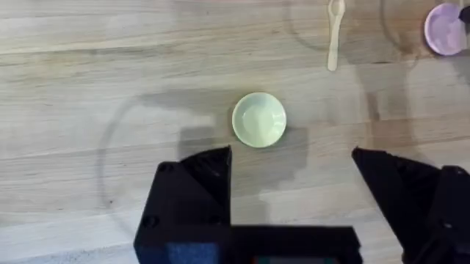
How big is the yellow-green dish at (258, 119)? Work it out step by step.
True size ≈ 8.0 cm
Edge pixels: (259, 92), (259, 147)
Apparent size = 147 - 92 = 55 px
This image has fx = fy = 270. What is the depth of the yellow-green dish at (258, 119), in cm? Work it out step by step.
Depth = focal length × true size / apparent size = 270 × 8.0 / 55 = 39.3 cm
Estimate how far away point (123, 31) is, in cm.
36.9
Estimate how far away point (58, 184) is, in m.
0.367
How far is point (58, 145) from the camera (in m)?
0.365
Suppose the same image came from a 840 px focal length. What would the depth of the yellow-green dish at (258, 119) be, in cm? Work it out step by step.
Depth = focal length × true size / apparent size = 840 × 8.0 / 55 = 122.2 cm
